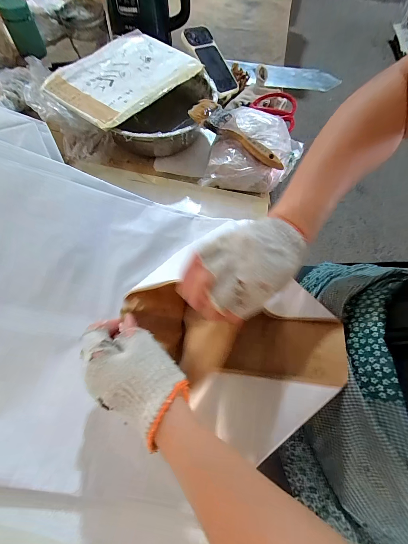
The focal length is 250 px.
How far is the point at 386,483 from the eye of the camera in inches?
10.04

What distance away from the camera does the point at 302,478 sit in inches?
13.72

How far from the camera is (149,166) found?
477 millimetres

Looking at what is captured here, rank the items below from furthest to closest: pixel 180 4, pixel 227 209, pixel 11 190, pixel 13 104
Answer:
pixel 180 4 > pixel 13 104 > pixel 227 209 > pixel 11 190

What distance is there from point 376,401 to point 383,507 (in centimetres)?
11.8

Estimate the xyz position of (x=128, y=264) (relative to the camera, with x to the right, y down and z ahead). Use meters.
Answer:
(-0.106, -0.011, 0.352)

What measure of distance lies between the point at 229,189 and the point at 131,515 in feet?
1.526

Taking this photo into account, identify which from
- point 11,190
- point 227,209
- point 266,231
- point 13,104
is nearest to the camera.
point 266,231

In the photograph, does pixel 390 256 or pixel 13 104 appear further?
pixel 390 256

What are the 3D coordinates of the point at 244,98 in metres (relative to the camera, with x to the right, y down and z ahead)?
(0.088, -0.373, 0.540)

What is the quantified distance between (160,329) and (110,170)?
13.06 inches

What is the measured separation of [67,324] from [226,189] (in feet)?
1.103

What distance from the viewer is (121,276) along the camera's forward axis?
346 mm

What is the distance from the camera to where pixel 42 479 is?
0.263m

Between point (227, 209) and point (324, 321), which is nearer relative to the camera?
point (324, 321)

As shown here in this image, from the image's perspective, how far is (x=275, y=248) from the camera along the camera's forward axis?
0.771 ft

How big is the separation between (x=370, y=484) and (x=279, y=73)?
808mm

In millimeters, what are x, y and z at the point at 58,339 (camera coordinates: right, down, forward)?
(-185, 86, 320)

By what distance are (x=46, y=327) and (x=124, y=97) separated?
38.8cm

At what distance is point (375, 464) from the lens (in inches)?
10.14

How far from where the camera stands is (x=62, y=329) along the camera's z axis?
1.058ft

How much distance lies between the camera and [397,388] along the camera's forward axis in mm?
246
